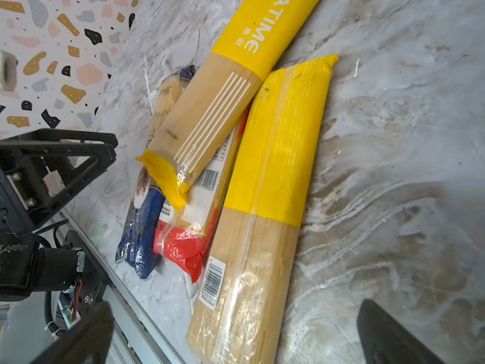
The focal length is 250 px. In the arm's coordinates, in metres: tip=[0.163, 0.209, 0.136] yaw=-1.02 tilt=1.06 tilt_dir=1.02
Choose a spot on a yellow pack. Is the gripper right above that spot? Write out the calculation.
Yellow pack: at (255, 221)
Spot straight below the gripper: (338, 303)
Offset right in the image: about -0.053 m
Offset up in the image: about 0.061 m
Image right, in the arm's axes = (cos(yaw), sin(yaw)) = (cos(-1.02), sin(-1.02)) = (0.523, -0.852)
Image up, in the arm's axes = (-sin(yaw), cos(yaw)) = (0.852, 0.523)
Move = offset right * image right + offset up * image up = -0.053 * (0.523, -0.852) + 0.061 * (0.852, 0.523) = (0.024, 0.077) m
New position = tip + move = (0.163, 0.209) + (0.024, 0.077) = (0.187, 0.286) m
Distance to move = sqrt(0.024^2 + 0.077^2) = 0.081 m
Lined up (within 0.02 m)? 0.081 >= 0.02, so no
